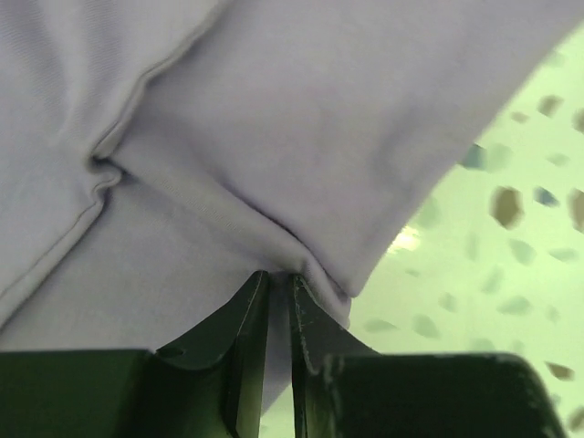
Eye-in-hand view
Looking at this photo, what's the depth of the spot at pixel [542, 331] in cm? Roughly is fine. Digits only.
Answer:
18
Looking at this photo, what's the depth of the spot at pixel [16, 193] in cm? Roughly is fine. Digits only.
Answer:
12
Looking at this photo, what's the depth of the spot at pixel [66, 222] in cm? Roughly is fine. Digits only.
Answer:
12
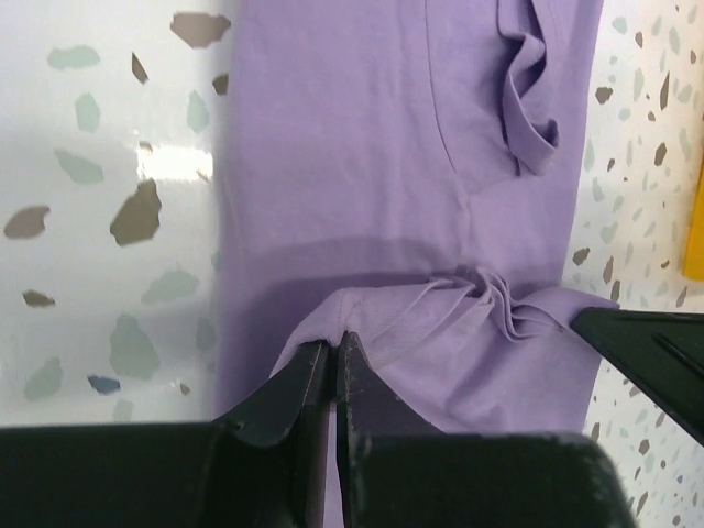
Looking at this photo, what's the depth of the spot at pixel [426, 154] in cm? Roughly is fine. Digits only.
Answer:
21
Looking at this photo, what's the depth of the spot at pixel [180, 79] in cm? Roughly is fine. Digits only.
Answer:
15
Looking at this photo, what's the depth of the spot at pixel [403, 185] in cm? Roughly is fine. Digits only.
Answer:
20
